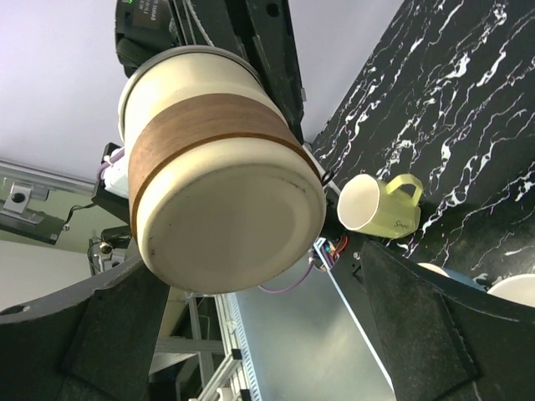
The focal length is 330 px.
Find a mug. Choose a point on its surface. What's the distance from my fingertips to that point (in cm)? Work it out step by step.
Where the fingertips would meet: at (266, 246), depth ≈ 14.9 cm
Mug: at (374, 208), depth ≈ 45.5 cm
Ahead = object depth − fingertip depth = 45.5 − 14.9 = 30.6 cm
Right of the fingertips ≈ 14.5 cm
Down from the fingertips ≈ -1.3 cm
Total distance = √(ahead² + right² + down²) = √(30.6² + 14.5² + (-1.3)²) = 33.9 cm
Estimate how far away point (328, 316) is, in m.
0.62
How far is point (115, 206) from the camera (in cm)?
46.3
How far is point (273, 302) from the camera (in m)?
0.79
